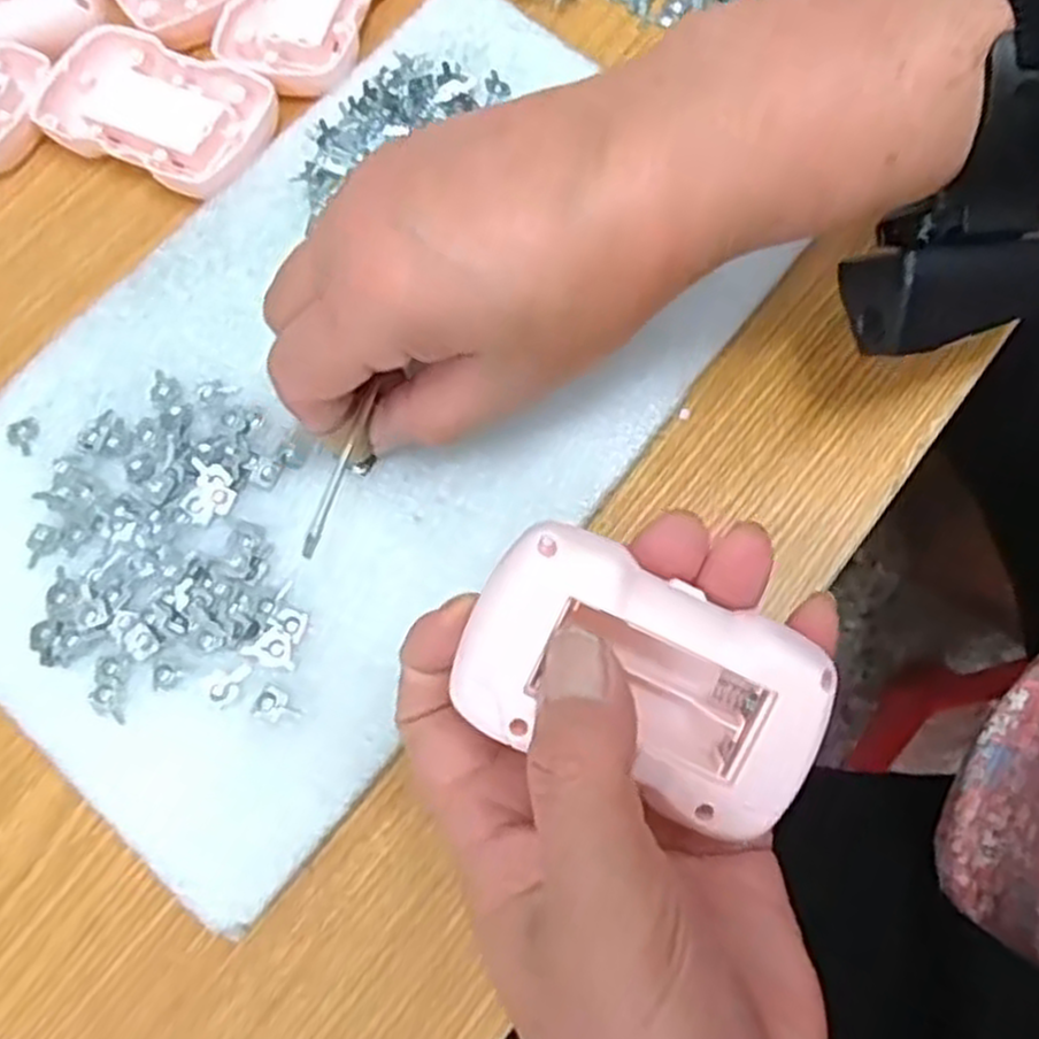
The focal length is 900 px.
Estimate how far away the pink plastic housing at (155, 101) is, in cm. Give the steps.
Edge pixels: (53, 66), (264, 148)
Actual size ~ 8.7 cm
Size in the image = sqrt((264 - 53)**2 + (148 - 66)**2) = 226 px
Depth = focal length * actual size / size in the image = 900 * 8.7 / 226 = 34.6 cm
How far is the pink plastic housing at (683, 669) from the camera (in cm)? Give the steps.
Edge pixels: (472, 609), (814, 763)
Actual size ~ 9.0 cm
Size in the image = sqrt((814 - 472)**2 + (763 - 609)**2) = 375 px
Depth = focal length * actual size / size in the image = 900 * 9.0 / 375 = 21.6 cm
